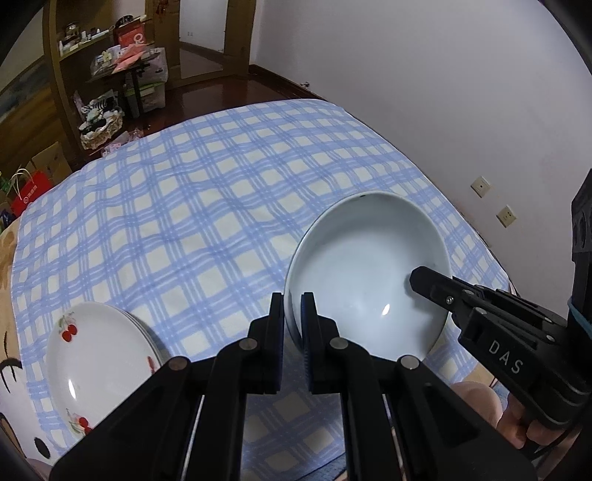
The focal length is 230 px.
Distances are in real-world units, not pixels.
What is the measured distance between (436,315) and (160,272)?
0.928ft

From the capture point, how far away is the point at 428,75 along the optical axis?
73.2 centimetres

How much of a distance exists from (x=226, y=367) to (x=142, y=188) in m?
0.341

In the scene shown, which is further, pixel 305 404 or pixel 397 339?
pixel 305 404

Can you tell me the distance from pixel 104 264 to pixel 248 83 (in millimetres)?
1998

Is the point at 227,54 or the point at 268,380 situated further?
the point at 227,54

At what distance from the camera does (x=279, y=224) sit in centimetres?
29.6

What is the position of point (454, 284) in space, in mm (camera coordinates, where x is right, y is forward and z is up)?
(97, 110, -26)

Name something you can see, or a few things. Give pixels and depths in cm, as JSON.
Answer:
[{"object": "white wall", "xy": [426, 93], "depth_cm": 80.0}]

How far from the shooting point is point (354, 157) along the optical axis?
0.399 m

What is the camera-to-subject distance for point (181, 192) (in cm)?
29.9

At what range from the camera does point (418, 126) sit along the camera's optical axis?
0.942m

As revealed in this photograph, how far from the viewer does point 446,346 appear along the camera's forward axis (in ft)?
0.795

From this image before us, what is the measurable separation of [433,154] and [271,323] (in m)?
1.228

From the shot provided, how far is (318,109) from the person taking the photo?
0.502m

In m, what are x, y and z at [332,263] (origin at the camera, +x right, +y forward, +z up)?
(0.025, 0.145, -0.014)

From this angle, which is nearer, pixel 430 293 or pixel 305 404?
pixel 430 293

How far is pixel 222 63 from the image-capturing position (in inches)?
59.75
